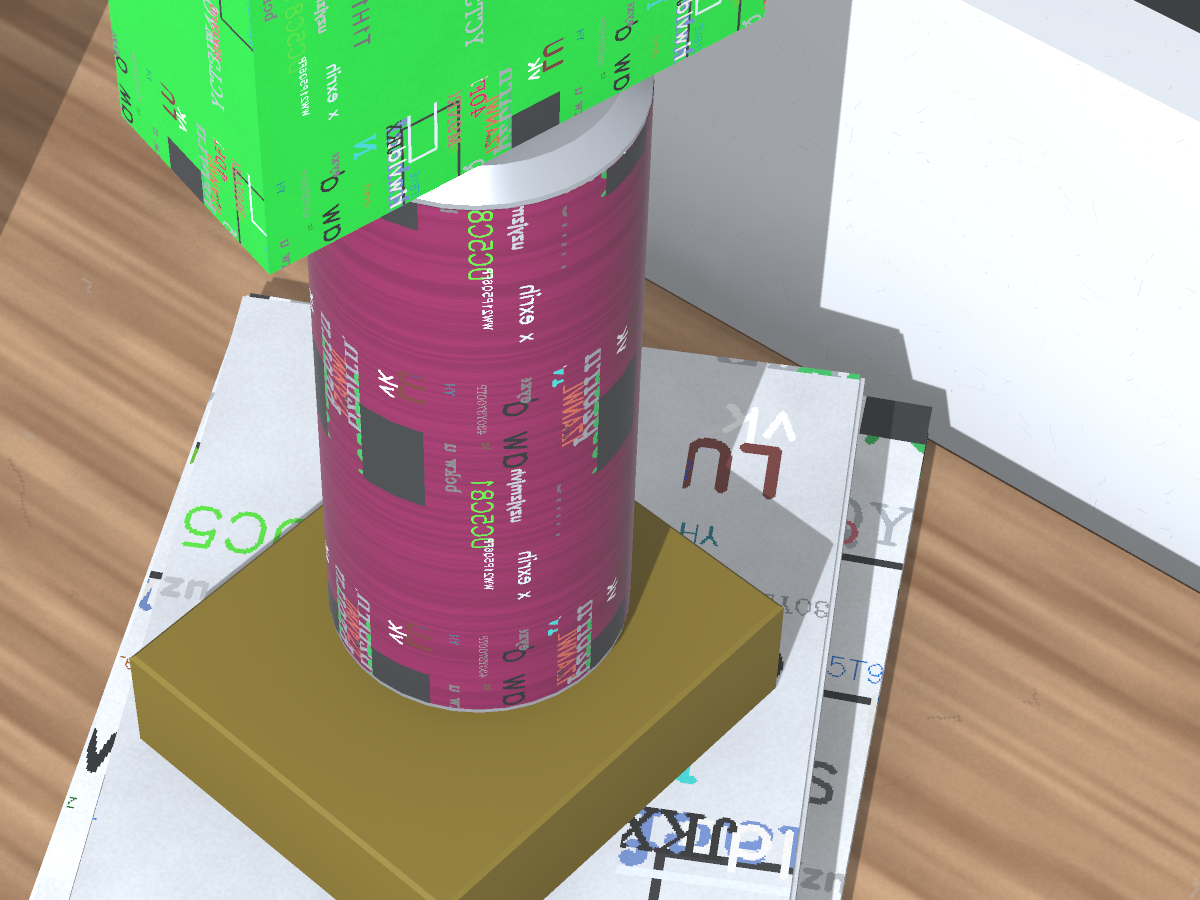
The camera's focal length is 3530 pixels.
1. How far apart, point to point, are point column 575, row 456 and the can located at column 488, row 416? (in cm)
2.2 cm
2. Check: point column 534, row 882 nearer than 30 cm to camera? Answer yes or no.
no
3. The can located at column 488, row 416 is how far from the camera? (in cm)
54.4 cm
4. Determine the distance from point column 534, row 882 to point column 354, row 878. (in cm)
3.1 cm
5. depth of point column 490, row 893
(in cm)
59.6 cm
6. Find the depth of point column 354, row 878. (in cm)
60.3 cm
